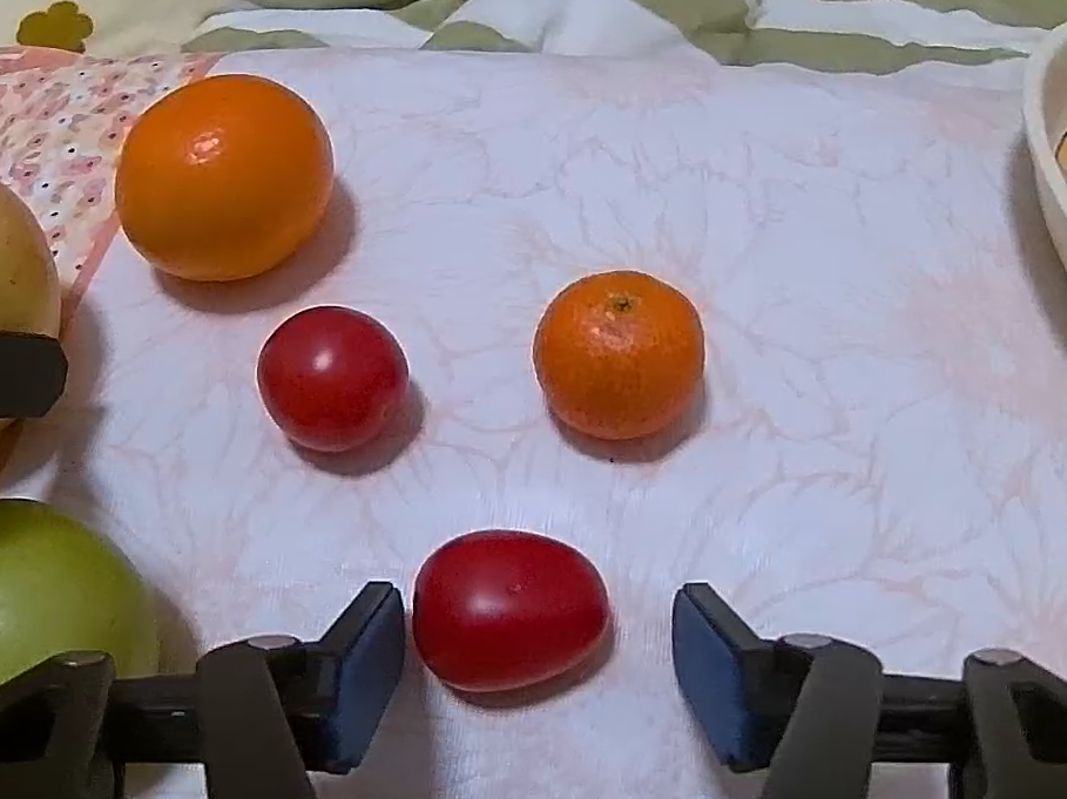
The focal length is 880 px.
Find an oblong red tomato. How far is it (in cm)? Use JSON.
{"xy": [510, 611], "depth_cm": 14.6}
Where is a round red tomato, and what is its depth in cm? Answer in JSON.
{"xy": [332, 376], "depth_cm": 17.5}
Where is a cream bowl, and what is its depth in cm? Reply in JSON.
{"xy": [1062, 189], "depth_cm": 18.2}
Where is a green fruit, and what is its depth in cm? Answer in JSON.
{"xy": [27, 604], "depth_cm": 12.6}
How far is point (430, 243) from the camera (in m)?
0.223
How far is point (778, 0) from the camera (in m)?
0.620
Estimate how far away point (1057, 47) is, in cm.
21.8
